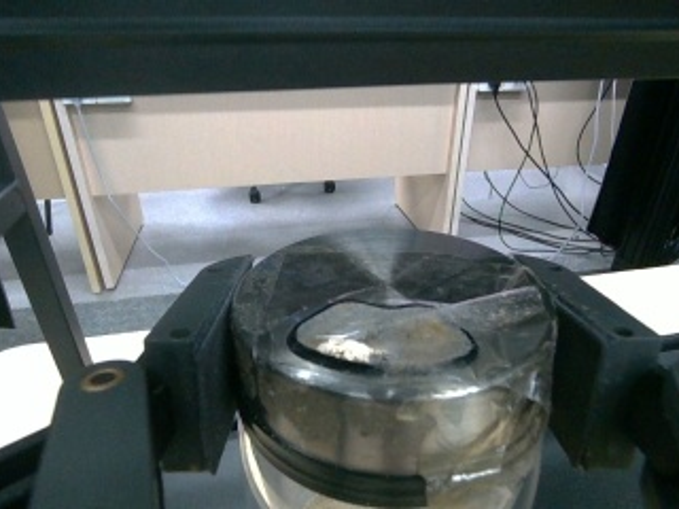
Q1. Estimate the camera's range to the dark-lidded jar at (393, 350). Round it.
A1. Approximately 7 cm.

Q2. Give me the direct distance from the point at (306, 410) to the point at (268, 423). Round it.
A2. ~1 cm

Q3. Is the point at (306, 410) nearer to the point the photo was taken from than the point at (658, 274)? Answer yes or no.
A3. yes

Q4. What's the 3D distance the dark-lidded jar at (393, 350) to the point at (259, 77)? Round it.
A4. ~11 cm

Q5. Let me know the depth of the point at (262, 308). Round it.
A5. The depth is 8 cm.

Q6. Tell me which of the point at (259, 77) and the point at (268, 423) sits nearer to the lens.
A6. The point at (268, 423).

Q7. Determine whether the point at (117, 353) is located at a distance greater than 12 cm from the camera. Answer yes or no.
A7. yes

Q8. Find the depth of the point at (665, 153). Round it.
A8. About 119 cm from the camera.

